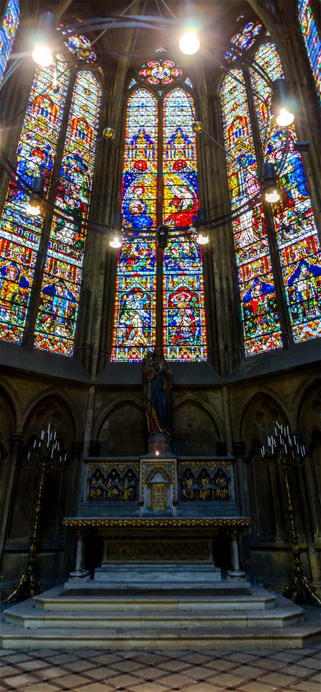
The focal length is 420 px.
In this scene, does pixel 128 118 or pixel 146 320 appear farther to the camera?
pixel 128 118

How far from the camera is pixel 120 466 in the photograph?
7.34 metres

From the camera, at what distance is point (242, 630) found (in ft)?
14.9

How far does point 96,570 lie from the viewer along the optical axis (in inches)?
248

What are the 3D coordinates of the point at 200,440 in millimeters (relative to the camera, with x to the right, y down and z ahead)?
(889, 2071, 9234)

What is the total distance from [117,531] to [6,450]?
9.12 feet

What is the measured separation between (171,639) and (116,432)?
516 cm

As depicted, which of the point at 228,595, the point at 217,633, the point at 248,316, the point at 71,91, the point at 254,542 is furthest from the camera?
the point at 71,91

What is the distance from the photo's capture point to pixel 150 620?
469 cm

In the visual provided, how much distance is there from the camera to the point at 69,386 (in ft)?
29.9

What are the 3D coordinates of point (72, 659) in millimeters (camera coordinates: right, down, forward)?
(-837, 2986, 3990)

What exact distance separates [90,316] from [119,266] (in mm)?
1699

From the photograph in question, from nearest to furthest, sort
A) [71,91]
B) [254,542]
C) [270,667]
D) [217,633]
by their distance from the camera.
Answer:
[270,667]
[217,633]
[254,542]
[71,91]

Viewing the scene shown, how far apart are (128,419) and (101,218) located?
5212 mm

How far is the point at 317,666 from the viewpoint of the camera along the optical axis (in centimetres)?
373

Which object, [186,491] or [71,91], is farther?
[71,91]

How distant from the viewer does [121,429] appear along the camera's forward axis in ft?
30.5

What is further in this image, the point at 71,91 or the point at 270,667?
the point at 71,91

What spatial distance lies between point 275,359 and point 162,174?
255 inches

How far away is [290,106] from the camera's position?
14.0 ft

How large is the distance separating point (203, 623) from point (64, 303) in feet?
23.6

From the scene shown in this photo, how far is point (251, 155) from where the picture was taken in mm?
11273

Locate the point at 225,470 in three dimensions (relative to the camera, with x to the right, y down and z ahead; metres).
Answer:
(1.13, 2.16, 7.28)
